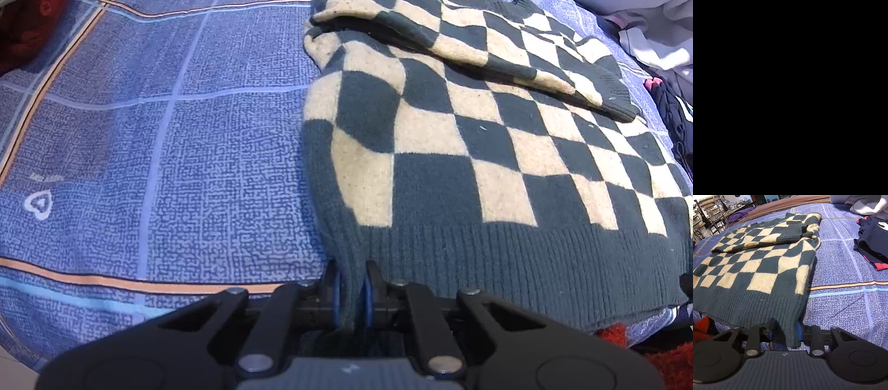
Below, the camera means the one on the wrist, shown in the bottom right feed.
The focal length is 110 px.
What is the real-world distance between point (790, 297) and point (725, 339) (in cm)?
11.0

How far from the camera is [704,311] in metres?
0.201

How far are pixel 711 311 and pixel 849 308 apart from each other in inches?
10.30

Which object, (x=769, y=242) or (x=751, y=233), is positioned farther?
(x=751, y=233)

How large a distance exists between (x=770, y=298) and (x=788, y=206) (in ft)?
3.334

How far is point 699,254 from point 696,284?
38.5 cm

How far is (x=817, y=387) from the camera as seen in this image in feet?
0.107

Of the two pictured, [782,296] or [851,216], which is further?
[851,216]

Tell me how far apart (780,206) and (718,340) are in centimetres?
113.0

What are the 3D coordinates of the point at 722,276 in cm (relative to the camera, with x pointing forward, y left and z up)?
(25.8, 18.0, 4.3)

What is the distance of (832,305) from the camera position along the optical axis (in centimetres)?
15.4

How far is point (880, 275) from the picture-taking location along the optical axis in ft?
0.507

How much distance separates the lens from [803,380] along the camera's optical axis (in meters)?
0.037

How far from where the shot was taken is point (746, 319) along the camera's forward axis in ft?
0.549

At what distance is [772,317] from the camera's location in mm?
157

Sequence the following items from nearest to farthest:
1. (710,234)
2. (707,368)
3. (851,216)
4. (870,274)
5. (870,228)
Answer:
(707,368) → (870,274) → (870,228) → (851,216) → (710,234)

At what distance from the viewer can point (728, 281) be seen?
0.783ft

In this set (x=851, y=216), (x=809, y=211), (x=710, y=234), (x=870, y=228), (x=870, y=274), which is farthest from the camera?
(x=710, y=234)

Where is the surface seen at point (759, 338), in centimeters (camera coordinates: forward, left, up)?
(7.2, 2.2, -3.2)

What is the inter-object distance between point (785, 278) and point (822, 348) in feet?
0.468

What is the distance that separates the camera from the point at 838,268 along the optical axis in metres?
0.192

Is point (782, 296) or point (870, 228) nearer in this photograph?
point (782, 296)

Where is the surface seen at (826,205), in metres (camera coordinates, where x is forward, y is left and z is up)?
(0.382, -0.173, 0.407)
